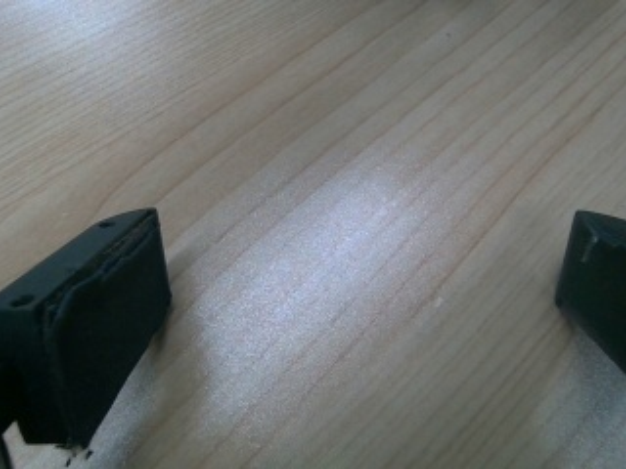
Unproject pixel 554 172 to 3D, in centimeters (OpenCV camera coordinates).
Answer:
(6.5, -1.7, 11.0)

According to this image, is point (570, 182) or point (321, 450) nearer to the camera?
point (321, 450)

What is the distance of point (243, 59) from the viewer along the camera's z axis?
0.423ft

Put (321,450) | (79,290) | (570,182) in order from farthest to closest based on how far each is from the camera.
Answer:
(570,182) > (321,450) > (79,290)

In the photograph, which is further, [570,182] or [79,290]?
[570,182]

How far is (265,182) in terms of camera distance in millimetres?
112

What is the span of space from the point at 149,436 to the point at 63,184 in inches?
2.66

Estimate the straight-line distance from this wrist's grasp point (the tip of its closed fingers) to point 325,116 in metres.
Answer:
0.04

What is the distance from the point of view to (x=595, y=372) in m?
0.09

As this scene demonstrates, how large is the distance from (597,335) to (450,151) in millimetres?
58

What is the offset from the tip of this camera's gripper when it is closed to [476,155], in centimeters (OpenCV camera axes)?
(2.8, -2.4, 0.2)

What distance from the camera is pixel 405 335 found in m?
0.10

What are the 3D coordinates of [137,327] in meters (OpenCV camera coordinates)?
(-0.032, 0.017, 0.079)

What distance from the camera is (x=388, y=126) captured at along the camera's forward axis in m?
0.12

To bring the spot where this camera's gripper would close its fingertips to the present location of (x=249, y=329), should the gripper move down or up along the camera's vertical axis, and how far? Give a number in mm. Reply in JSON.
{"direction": "down", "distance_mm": 19}

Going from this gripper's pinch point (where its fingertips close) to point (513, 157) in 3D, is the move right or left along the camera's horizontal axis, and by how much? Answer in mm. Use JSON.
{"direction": "right", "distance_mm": 39}

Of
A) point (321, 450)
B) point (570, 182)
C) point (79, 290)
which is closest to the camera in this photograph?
point (79, 290)

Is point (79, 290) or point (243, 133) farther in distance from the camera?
point (243, 133)

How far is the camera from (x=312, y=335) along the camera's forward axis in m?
0.10

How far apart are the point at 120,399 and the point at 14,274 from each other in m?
0.04

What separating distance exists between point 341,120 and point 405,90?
22 mm

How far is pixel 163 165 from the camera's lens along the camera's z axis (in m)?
0.12

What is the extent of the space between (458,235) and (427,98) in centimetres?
4.3

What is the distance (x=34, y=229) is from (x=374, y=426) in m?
0.09

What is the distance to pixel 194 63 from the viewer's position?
0.422 feet

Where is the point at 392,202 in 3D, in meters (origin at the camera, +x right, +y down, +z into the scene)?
(0.021, -0.008, 0.108)

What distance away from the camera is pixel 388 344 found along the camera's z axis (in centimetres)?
9.5
